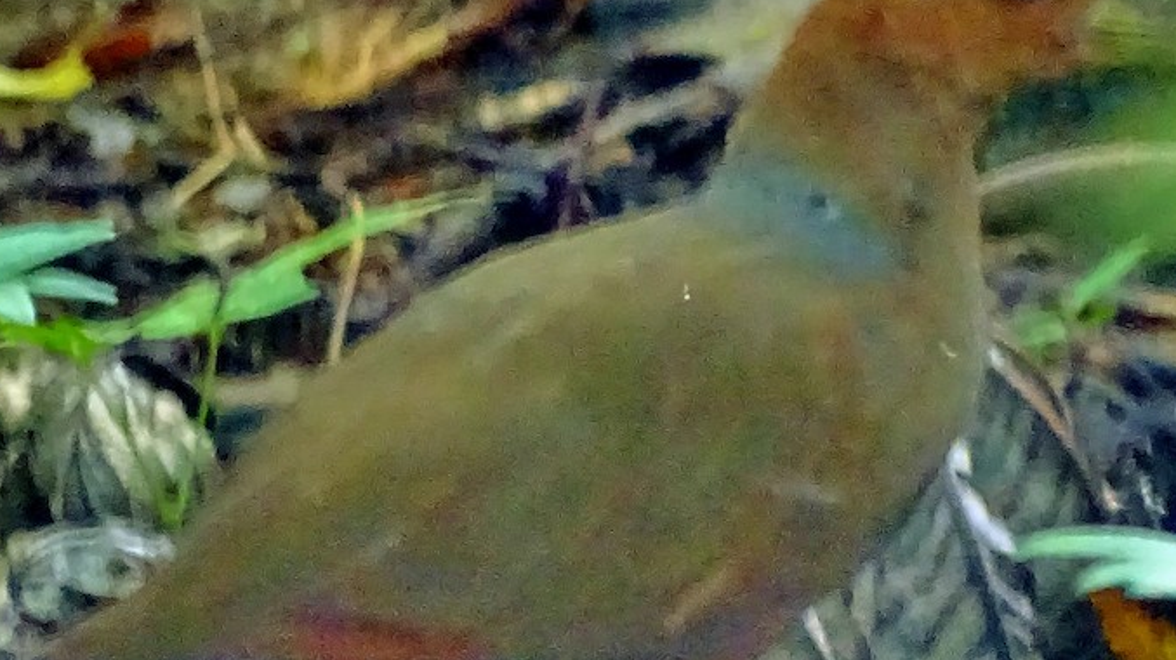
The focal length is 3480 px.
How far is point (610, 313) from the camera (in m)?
0.711
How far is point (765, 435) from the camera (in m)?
0.699
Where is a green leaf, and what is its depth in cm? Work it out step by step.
Position in the image: (264, 277)
Edges: (103, 339), (457, 202)
Span in pixels = √((457 − 103)² + (339 − 202)²) = 380 px
True span ≈ 9.0 cm
Distance from the camera = focal length × true span / span in pixels = 3480 × 9.0 / 380 = 82.4 cm
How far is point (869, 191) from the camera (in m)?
0.730
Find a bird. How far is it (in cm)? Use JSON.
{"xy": [608, 468], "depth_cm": 70.1}
